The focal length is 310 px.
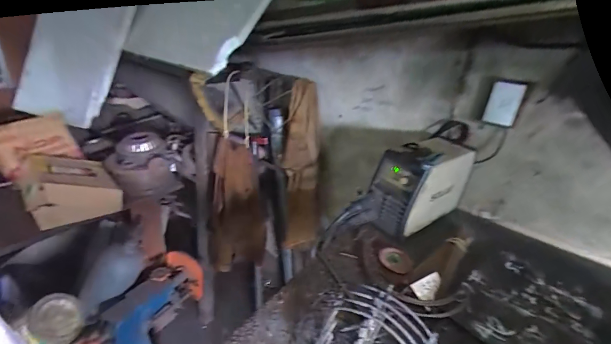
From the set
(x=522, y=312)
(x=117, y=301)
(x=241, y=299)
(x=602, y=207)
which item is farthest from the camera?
(x=241, y=299)

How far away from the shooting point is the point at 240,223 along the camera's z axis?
1.18 m

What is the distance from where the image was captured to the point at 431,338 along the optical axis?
0.49m

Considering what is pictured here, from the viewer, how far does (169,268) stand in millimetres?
1270

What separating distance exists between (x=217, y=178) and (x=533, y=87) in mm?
982

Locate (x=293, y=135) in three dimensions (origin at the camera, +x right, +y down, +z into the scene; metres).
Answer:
(-0.043, -0.131, 1.110)

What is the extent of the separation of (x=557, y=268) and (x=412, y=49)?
80.3cm

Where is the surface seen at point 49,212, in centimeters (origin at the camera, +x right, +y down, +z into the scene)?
(-69.4, 11.1, 84.3)

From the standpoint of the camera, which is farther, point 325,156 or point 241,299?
point 241,299

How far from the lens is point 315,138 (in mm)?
1152

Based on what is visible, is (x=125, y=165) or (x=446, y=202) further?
(x=125, y=165)

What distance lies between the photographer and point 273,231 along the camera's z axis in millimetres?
1617

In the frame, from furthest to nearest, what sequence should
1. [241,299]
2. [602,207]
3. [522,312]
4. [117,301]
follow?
[241,299] > [117,301] > [602,207] > [522,312]

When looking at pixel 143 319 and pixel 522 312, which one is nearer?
pixel 522 312

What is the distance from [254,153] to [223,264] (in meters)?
0.48

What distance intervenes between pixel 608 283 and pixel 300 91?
108.5cm

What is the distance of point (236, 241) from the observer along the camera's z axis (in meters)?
1.23

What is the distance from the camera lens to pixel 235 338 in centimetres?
52.8

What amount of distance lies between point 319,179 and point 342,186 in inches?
7.78

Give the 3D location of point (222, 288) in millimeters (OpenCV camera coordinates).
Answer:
(-494, 695, 1853)

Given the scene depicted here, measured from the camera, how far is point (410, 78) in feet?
3.52

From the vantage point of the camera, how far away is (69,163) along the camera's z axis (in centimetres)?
104.3

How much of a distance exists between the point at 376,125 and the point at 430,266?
1.916ft
